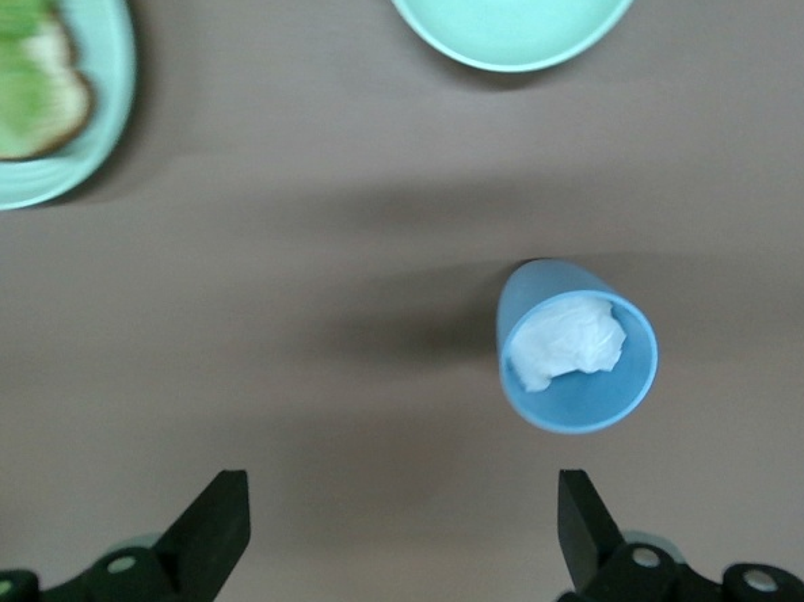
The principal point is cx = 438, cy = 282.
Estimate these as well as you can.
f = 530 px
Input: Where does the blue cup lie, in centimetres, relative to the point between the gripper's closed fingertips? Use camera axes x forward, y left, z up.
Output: (13.4, -9.1, -0.6)
